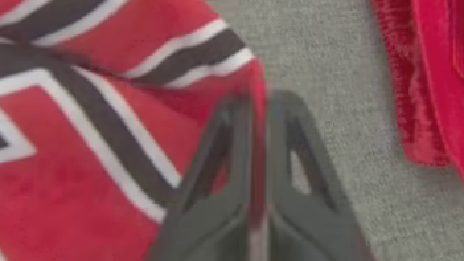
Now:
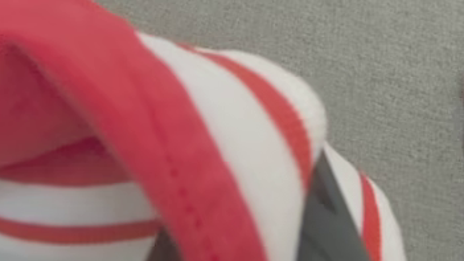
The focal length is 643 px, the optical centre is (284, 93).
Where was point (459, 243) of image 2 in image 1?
[351, 40]
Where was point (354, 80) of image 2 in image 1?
out of view
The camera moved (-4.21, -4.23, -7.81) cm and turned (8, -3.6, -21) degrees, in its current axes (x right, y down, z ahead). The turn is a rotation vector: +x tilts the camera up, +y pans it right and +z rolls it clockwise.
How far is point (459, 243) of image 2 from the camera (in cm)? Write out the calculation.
Same point in image 1: (351, 40)
Lens distortion: small
Without the rotation = (351, 40) rotated by (-8, 3.6, 21) degrees = (390, 163)
Shift in y = 163 - 243 = -80 px
Pixels from centre = 163 - 93 = 70 px
Depth = (focal length × move down - pixels from centre × move ahead) / shift = (643 × (-4.23) - 70 × (-7.81)) / (-80) = (-2719.89 - (-546.7)) / (-80) = -2173.19 / (-80) = 27.2 cm
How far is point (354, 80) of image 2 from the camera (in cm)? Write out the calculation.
Same point in image 1: out of view, so can't triangulate
Estimated depth ≈ 30.0 cm
